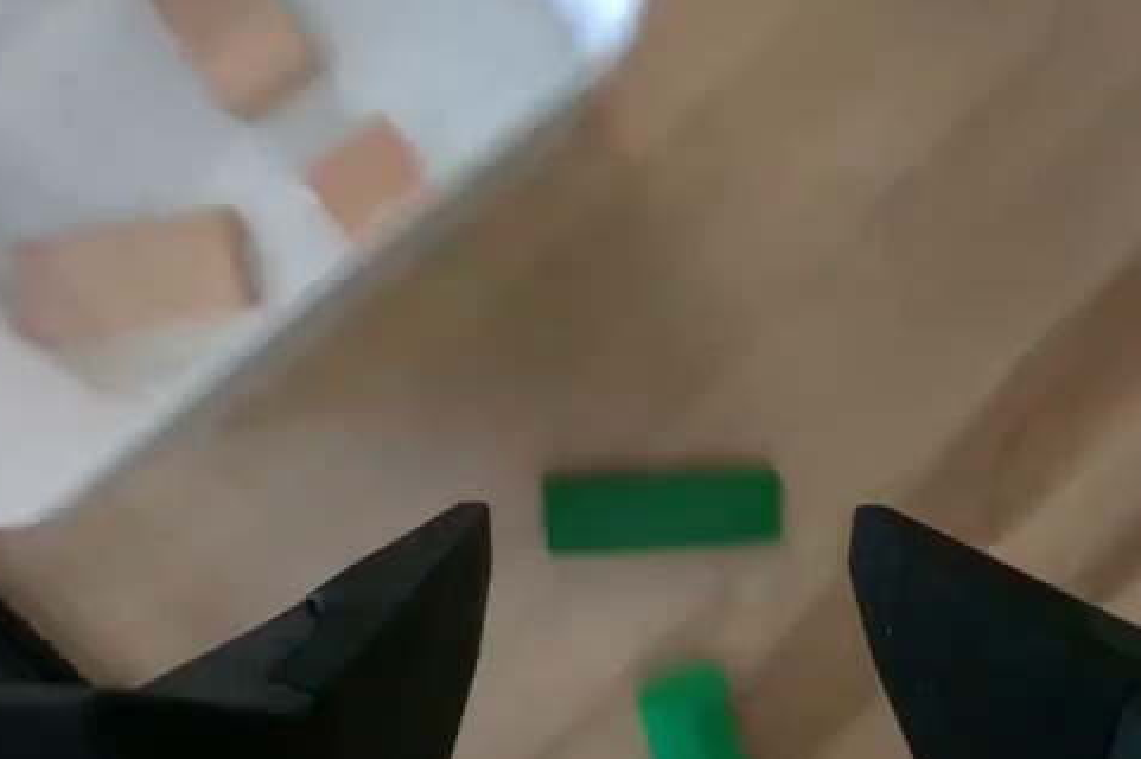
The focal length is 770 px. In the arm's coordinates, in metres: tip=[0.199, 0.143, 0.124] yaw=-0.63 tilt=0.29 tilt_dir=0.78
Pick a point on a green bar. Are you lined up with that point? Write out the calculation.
Green bar: pixel (660, 508)
Spot straight below the gripper: (627, 444)
Offset right in the image: about 0.010 m
Offset up in the image: about -0.019 m
Image right, in the arm's axes = (cos(yaw), sin(yaw)) = (cos(-0.63), sin(-0.63)) = (0.808, -0.589)
Image up, in the arm's axes = (-sin(yaw), cos(yaw)) = (0.589, 0.808)
Move = offset right * image right + offset up * image up = 0.010 * (0.808, -0.589) + (-0.019) * (0.589, 0.808) = (-0.003, -0.021) m
Target = tip + move = (0.199, 0.143) + (-0.003, -0.021) = (0.196, 0.122) m
Distance to move = sqrt((-0.003)^2 + (-0.021)^2) = 0.021 m
Lined up (within 0.02 m)? 0.021 >= 0.02, so no
